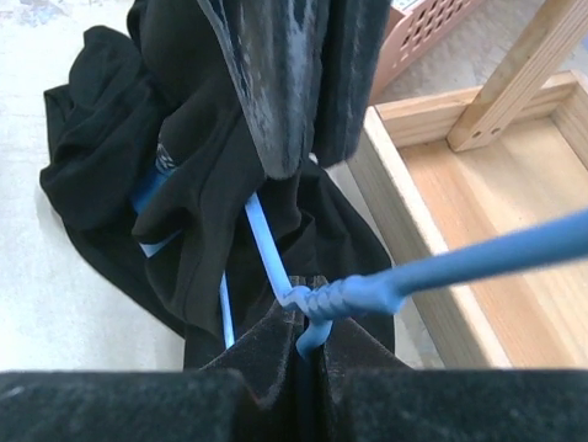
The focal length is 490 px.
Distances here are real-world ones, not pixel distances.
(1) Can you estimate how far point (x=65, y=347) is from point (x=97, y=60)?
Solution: 23.0 centimetres
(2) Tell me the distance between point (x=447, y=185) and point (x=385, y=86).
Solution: 12.0 centimetres
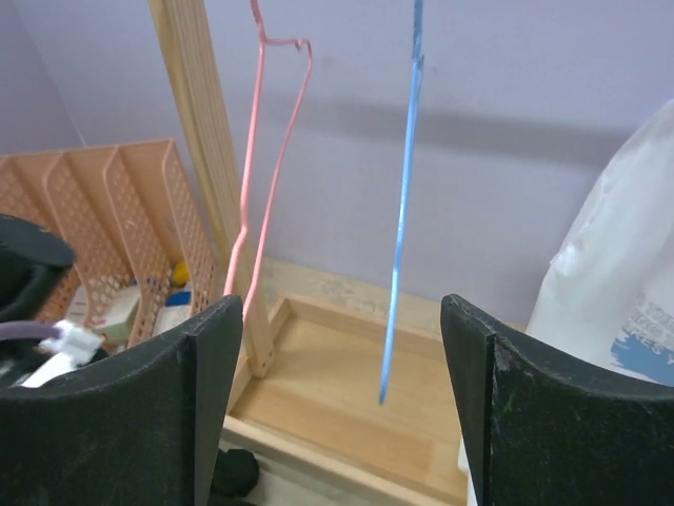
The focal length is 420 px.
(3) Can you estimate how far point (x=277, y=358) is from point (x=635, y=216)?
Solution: 50.4 centimetres
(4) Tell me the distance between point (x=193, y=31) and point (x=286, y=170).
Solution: 34.5 centimetres
